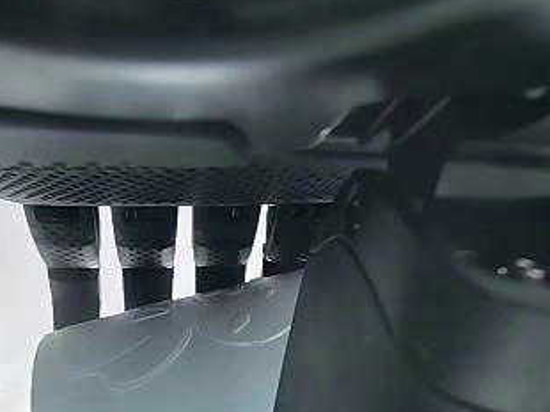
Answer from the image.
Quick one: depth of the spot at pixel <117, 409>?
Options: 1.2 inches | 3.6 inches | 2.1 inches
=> 3.6 inches
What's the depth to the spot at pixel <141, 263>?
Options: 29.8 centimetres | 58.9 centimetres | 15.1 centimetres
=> 15.1 centimetres
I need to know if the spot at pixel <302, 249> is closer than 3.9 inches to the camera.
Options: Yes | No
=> No
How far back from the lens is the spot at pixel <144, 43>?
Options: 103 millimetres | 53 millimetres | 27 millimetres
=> 53 millimetres
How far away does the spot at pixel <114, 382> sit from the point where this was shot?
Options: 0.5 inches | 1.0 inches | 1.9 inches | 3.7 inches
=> 3.7 inches
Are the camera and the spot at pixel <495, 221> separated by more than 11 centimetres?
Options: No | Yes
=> No
